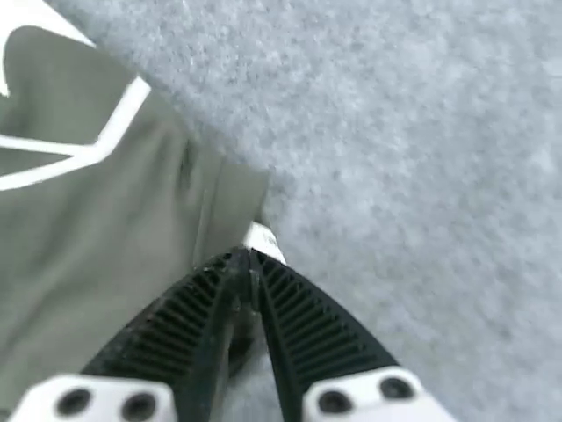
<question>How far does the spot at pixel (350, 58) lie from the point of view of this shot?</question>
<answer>0.158m.</answer>
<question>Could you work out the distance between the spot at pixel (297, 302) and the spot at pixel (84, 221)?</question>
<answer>0.086m.</answer>
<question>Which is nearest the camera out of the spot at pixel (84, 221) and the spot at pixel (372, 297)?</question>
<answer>The spot at pixel (84, 221).</answer>
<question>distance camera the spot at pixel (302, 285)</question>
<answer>0.112m.</answer>
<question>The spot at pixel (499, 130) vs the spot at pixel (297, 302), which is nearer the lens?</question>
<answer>The spot at pixel (297, 302).</answer>
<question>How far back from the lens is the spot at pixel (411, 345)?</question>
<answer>0.200m.</answer>
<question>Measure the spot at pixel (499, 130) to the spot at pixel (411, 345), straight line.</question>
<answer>0.110m.</answer>
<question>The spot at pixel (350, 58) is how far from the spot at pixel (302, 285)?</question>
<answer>0.095m.</answer>
